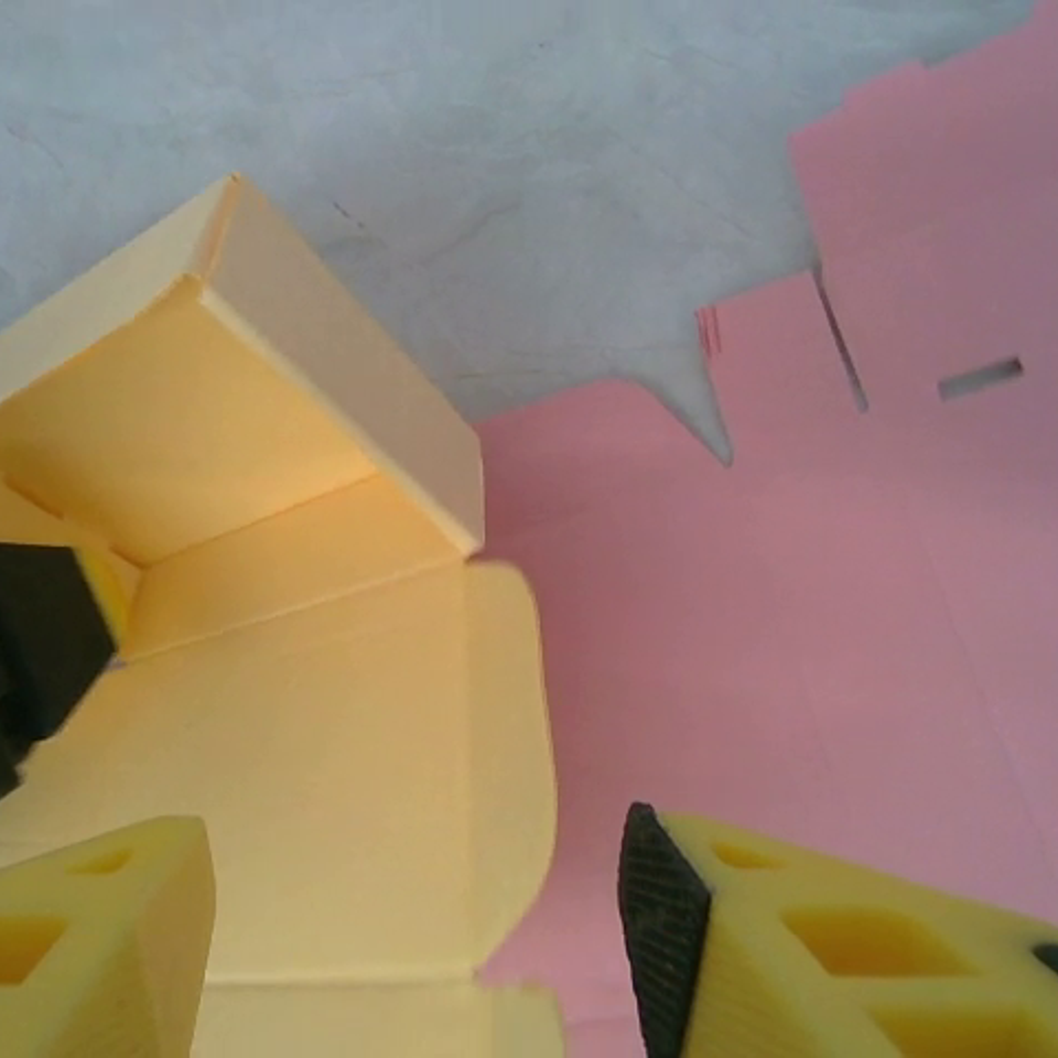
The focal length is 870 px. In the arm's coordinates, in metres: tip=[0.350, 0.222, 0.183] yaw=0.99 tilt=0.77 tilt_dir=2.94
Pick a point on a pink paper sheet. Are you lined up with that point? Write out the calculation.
Pink paper sheet: pixel (840, 644)
Spot straight below the gripper: (617, 788)
Gap right in the picture: about 0.063 m
Gap up in the picture: about 0.039 m
Picture right, in the arm's axes = (cos(yaw), sin(yaw)) = (cos(0.99), sin(0.99)) = (0.549, 0.836)
Picture up, in the arm's axes = (-sin(yaw), cos(yaw)) = (-0.836, 0.549)
Move = gap right * picture right + gap up * picture up = 0.063 * (0.549, 0.836) + 0.039 * (-0.836, 0.549) = (0.002, 0.074) m
New position = tip + move = (0.350, 0.222) + (0.002, 0.074) = (0.352, 0.296) m
Length of the move = sqrt(0.002^2 + 0.074^2) = 0.074 m
Lined up (within 0.02 m)? 0.074 >= 0.02, so no
